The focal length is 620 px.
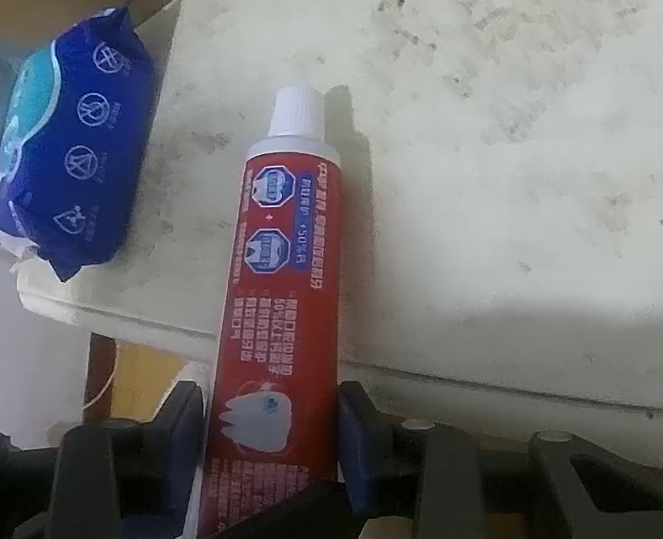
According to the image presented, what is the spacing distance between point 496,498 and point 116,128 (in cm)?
26.0

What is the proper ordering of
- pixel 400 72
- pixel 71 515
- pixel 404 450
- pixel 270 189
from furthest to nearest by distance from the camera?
pixel 400 72, pixel 270 189, pixel 404 450, pixel 71 515

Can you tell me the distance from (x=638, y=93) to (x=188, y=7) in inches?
9.49

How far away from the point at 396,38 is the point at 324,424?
123 mm

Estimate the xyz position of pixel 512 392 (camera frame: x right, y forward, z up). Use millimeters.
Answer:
(44, 147, -30)

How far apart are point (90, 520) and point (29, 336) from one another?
1.457 meters

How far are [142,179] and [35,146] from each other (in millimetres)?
56

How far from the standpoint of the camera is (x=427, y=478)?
8.3 centimetres

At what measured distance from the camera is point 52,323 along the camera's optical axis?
54.95 inches

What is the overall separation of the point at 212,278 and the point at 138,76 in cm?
12.2

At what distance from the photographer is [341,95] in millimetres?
205

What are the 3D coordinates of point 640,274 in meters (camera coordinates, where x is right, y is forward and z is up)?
(0.068, 0.127, -0.002)

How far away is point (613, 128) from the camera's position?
0.445 ft

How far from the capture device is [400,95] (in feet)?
0.614

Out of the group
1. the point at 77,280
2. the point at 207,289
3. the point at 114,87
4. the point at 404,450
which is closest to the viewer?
the point at 404,450

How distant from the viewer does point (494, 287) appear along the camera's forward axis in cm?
15.4

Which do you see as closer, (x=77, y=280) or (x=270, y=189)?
(x=270, y=189)

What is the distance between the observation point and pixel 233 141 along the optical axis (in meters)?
0.248

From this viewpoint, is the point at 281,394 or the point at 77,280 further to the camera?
the point at 77,280

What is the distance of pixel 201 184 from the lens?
0.852 feet

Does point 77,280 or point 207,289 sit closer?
point 207,289

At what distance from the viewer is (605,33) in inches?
5.45

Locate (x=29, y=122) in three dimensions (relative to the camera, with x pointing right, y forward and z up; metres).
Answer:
(-0.143, 0.272, 0.070)
